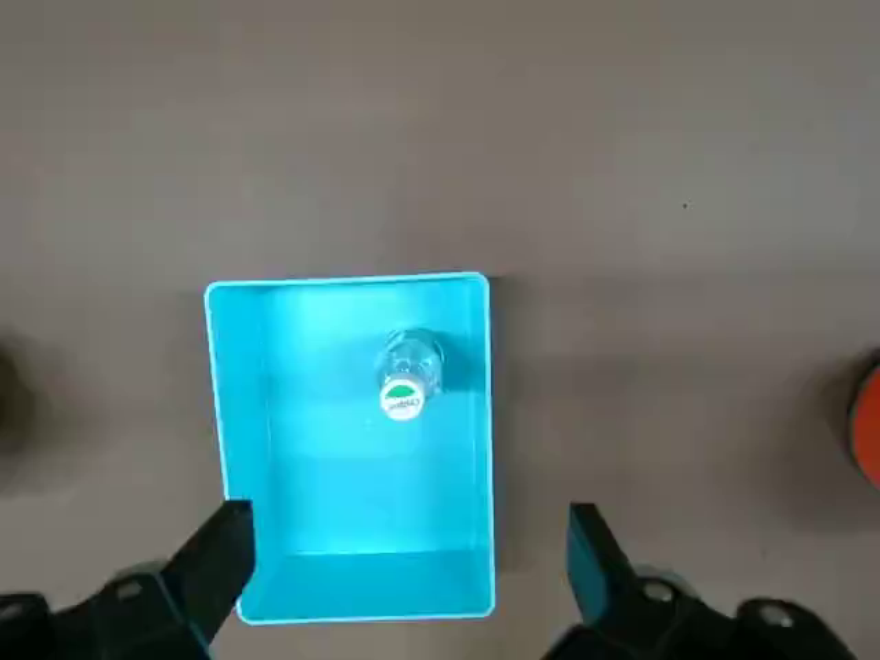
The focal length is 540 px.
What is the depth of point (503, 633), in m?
0.609
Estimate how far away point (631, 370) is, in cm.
56.2
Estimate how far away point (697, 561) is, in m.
0.597
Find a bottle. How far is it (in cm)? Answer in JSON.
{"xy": [410, 363], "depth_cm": 44.8}
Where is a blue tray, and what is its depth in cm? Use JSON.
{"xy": [374, 505], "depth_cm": 58.3}
